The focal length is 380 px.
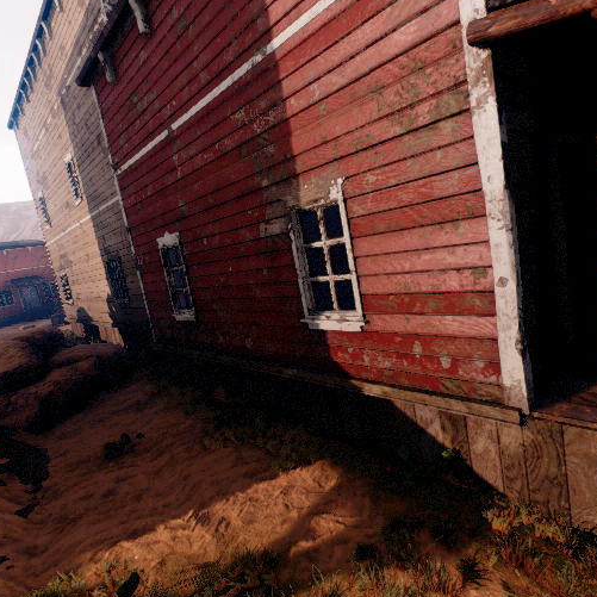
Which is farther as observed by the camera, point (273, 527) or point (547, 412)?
point (273, 527)

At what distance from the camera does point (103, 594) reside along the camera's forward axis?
3294 millimetres

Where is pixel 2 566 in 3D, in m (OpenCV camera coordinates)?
(-2.96, 2.69, 3.78)

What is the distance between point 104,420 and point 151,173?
198 inches

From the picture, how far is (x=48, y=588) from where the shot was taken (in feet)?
11.1

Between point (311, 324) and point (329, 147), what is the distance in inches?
84.5

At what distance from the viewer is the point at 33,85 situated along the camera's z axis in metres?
14.8

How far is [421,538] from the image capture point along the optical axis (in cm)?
343

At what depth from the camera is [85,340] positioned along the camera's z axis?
17.7 meters

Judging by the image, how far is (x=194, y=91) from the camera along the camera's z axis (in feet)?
18.5

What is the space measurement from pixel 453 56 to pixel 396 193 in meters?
1.16

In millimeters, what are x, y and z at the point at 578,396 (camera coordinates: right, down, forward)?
(2465, 861, 3421)

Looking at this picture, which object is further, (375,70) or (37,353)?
(37,353)

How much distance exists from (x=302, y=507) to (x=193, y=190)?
4.95 m

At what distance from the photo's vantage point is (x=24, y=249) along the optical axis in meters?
36.5

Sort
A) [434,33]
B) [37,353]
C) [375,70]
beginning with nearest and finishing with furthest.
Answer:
[434,33], [375,70], [37,353]

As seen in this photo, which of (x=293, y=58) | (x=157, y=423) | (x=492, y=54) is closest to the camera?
(x=492, y=54)

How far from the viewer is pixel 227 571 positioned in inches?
135

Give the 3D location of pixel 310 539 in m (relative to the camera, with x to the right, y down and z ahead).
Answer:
(0.11, 2.29, 3.65)

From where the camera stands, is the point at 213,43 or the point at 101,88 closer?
the point at 213,43

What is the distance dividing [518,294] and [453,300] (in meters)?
0.54

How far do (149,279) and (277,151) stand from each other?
517cm

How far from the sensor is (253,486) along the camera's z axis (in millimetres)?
4597
